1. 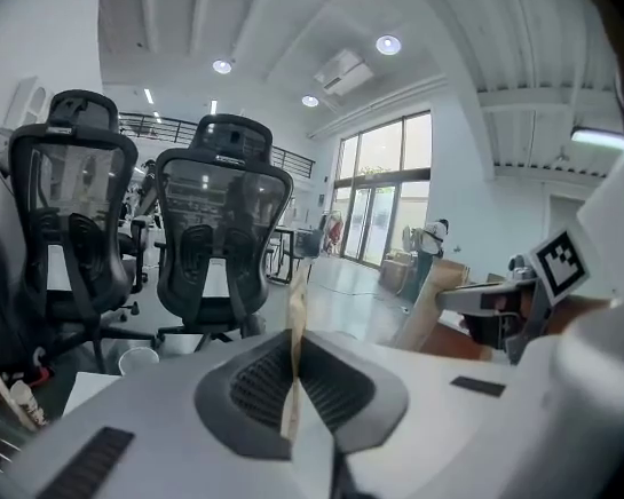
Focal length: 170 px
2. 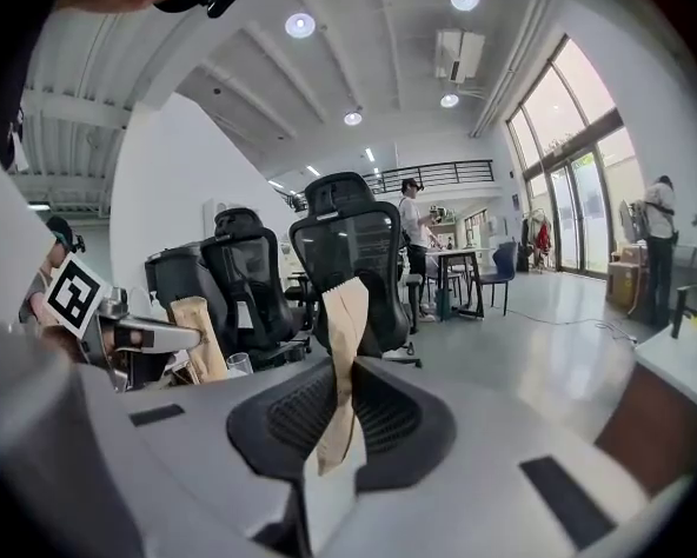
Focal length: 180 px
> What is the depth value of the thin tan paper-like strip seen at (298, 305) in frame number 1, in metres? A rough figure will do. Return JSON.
{"value_m": 0.1}
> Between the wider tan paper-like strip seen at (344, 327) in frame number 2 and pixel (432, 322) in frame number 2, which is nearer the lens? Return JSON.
{"value": "wider tan paper-like strip seen at (344, 327) in frame number 2"}
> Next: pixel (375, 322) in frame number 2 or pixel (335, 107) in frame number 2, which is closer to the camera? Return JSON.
{"value": "pixel (375, 322) in frame number 2"}
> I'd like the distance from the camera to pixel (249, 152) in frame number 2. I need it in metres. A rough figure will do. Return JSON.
{"value_m": 4.7}
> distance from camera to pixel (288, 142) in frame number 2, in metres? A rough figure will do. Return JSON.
{"value_m": 5.0}
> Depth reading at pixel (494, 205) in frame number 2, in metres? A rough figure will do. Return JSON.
{"value_m": 4.5}
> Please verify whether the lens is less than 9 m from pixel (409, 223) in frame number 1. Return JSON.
{"value": true}
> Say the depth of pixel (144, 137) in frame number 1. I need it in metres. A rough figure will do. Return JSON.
{"value_m": 3.1}
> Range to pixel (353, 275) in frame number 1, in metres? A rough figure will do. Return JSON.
{"value_m": 3.8}
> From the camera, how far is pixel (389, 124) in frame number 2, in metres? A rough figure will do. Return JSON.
{"value_m": 4.4}
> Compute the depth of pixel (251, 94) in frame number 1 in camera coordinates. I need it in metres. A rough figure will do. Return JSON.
{"value_m": 4.1}
